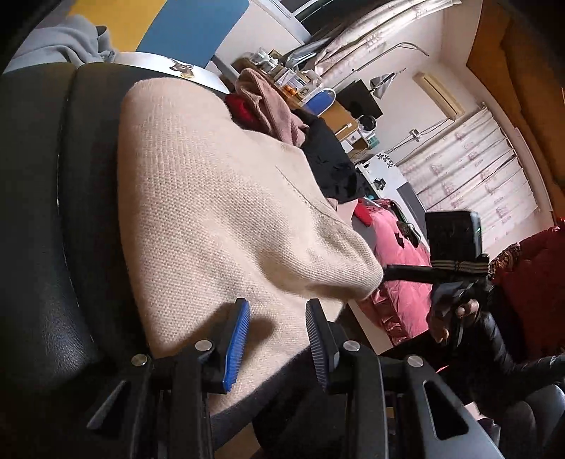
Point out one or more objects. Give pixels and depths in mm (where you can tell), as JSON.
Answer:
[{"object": "cream knit sweater", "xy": [219, 197], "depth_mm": 122}, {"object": "pink bedspread", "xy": [395, 261]}, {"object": "black leather sofa", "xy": [70, 247]}, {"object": "pink garment", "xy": [272, 106], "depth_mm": 389}]

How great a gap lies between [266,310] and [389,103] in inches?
130.05

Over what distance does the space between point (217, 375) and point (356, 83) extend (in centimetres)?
262.1

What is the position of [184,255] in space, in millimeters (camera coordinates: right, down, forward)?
(-48, 5, 104)

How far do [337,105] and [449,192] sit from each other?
1867 millimetres

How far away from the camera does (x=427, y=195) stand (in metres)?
2.388

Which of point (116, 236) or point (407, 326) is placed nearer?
point (116, 236)

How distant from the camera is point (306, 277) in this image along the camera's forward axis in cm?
15.2

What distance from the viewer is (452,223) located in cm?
20.4

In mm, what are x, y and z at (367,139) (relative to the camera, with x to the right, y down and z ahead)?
(1139, -1352, 2366)

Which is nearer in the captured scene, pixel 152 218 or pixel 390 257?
pixel 152 218

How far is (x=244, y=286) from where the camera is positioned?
123mm

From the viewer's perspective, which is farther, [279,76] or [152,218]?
[279,76]

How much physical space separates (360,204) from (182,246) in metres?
0.642

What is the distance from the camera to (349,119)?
1892mm

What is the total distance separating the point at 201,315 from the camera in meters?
0.100

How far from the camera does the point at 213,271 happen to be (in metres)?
0.112

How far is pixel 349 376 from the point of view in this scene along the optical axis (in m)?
0.066
